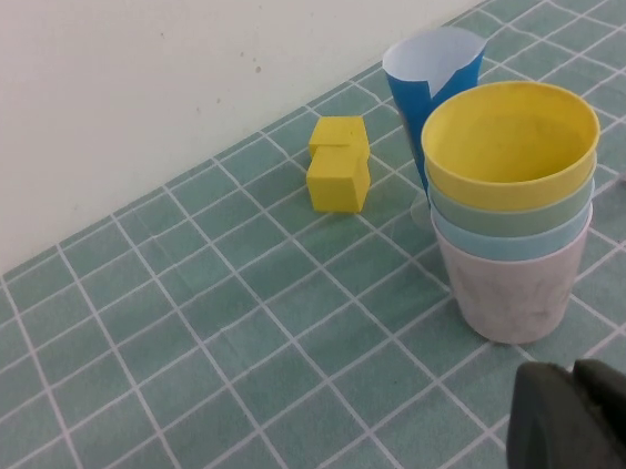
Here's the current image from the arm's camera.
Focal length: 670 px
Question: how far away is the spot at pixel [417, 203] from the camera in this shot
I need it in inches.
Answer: 19.5 in

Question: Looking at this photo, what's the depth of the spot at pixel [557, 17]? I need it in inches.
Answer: 25.2 in

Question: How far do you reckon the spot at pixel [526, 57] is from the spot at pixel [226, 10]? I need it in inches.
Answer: 10.5 in

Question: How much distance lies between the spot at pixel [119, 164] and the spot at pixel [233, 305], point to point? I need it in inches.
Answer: 6.9 in

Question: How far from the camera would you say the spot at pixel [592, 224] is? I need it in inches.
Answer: 17.7 in

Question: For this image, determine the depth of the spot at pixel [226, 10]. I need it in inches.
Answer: 21.2 in

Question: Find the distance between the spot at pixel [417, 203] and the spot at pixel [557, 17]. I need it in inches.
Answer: 10.9 in

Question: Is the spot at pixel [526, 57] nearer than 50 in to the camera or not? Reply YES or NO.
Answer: YES

